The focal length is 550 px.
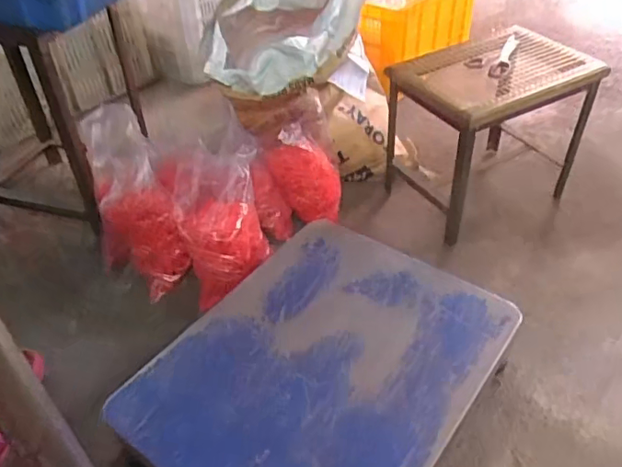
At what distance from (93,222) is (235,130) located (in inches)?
15.99

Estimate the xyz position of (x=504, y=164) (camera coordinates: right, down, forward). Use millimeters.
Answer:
(432, -155, 1228)

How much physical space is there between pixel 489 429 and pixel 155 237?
0.639 meters

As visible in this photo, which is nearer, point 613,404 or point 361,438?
point 361,438

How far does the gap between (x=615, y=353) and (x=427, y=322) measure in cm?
35.0

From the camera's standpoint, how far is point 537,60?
1.059 m

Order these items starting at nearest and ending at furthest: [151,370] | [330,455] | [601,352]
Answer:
[330,455] < [151,370] < [601,352]

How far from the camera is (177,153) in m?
1.000

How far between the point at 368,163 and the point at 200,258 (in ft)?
1.529

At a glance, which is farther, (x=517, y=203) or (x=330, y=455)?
(x=517, y=203)

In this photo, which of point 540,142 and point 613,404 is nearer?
point 613,404

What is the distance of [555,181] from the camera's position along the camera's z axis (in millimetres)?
1271

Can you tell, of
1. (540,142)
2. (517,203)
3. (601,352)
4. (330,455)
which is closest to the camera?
(330,455)

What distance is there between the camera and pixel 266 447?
26.88 inches

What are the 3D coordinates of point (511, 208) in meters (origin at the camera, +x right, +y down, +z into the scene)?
(0.454, -0.057, 1.249)

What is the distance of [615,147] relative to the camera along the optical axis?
1289mm

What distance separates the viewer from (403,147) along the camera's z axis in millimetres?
1304

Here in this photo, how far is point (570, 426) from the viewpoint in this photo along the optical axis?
32.17 inches

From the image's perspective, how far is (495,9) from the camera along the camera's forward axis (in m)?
2.163

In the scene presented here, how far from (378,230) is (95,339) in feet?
2.072

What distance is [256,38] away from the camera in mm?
1262

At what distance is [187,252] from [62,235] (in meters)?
0.339

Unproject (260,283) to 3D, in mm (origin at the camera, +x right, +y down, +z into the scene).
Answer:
(-79, 79, 866)
